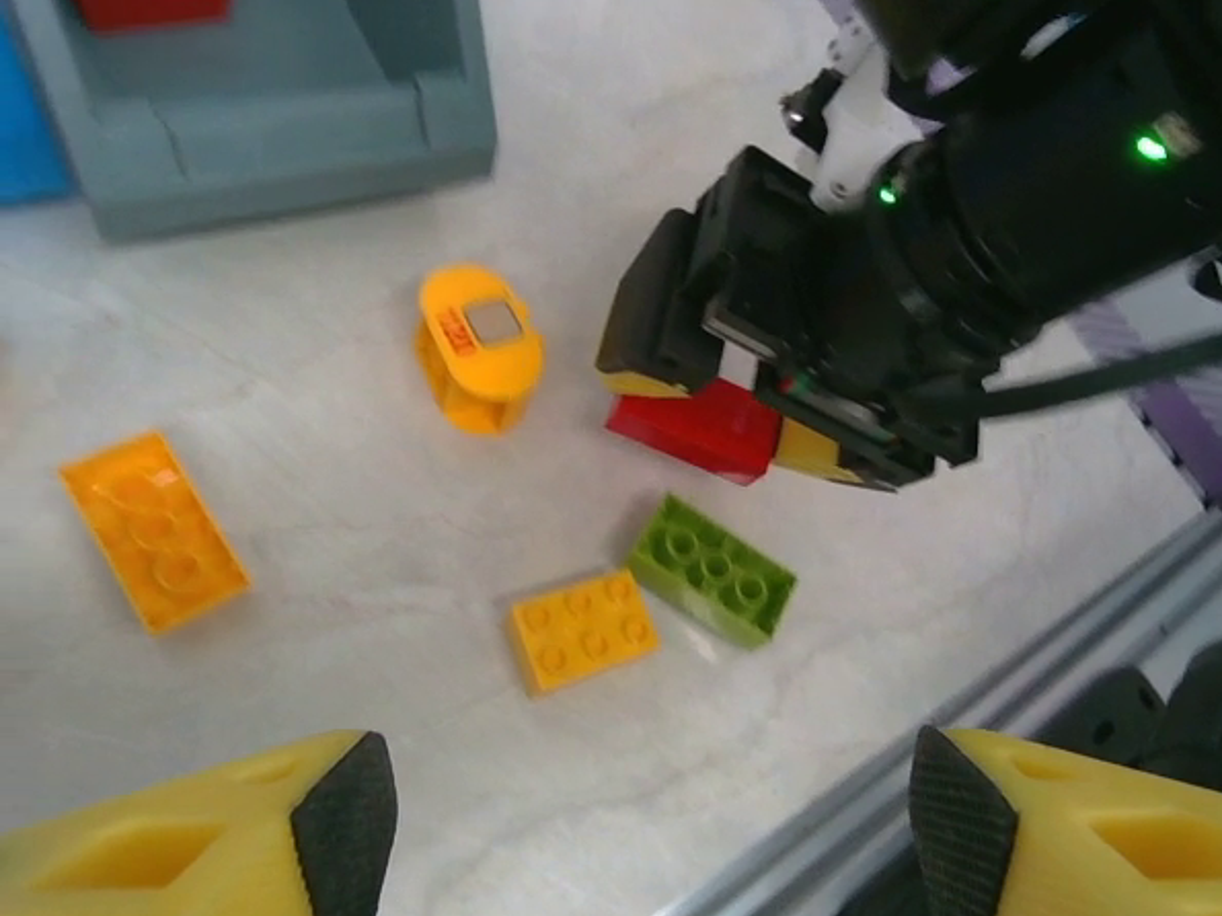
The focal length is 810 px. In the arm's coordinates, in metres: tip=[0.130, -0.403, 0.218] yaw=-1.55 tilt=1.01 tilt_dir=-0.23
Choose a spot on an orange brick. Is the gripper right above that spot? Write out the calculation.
Orange brick: pixel (155, 530)
Where the gripper would land: (425, 865)
Error right in the picture ≈ -0.099 m
Error up in the picture ≈ 0.093 m
Picture right, in the arm's axes = (cos(yaw), sin(yaw)) = (cos(-1.55), sin(-1.55)) = (0.021, -1.000)
Picture up, in the arm's axes = (-sin(yaw), cos(yaw)) = (1.000, 0.021)
Move = error right × picture right + error up × picture up = -0.099 × (0.021, -1.000) + 0.093 × (1.000, 0.021) = (0.091, 0.101) m
New position = tip + move = (0.130, -0.403) + (0.091, 0.101) = (0.221, -0.302) m
Distance to move = √(0.091² + 0.101²) = 0.136 m
Lined up (within 0.02 m)? 0.136 ≥ 0.02, so no
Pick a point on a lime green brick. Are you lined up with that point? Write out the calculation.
Lime green brick: pixel (715, 571)
Where the gripper would land: (425, 865)
Error right in the picture ≈ 0.098 m
Error up in the picture ≈ 0.106 m
Picture right, in the arm's axes = (cos(yaw), sin(yaw)) = (cos(-1.55), sin(-1.55)) = (0.021, -1.000)
Picture up, in the arm's axes = (-sin(yaw), cos(yaw)) = (1.000, 0.021)
Move = error right × picture right + error up × picture up = 0.098 × (0.021, -1.000) + 0.106 × (1.000, 0.021) = (0.108, -0.096) m
New position = tip + move = (0.130, -0.403) + (0.108, -0.096) = (0.238, -0.499) m
Distance to move = √(0.108² + (-0.096)²) = 0.144 m
Lined up (within 0.02 m)? 0.144 ≥ 0.02, so no
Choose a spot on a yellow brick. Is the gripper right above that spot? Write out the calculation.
Yellow brick: pixel (584, 629)
Where the gripper would land: (425, 865)
Error right in the picture ≈ 0.044 m
Error up in the picture ≈ 0.076 m
Picture right, in the arm's axes = (cos(yaw), sin(yaw)) = (cos(-1.55), sin(-1.55)) = (0.021, -1.000)
Picture up, in the arm's axes = (-sin(yaw), cos(yaw)) = (1.000, 0.021)
Move = error right × picture right + error up × picture up = 0.044 × (0.021, -1.000) + 0.076 × (1.000, 0.021) = (0.077, -0.042) m
New position = tip + move = (0.130, -0.403) + (0.077, -0.042) = (0.207, -0.445) m
Distance to move = √(0.077² + (-0.042)²) = 0.088 m
Lined up (within 0.02 m)? 0.088 ≥ 0.02, so no
